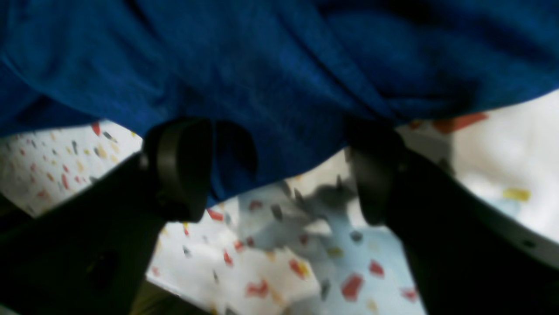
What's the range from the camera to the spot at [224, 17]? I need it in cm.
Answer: 11.6 cm.
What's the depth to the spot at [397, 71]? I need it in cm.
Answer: 8.2 cm.
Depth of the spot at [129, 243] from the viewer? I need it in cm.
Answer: 6.7 cm.
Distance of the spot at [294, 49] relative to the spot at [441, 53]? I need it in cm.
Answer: 4.9 cm.
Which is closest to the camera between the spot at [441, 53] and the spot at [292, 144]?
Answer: The spot at [441, 53].
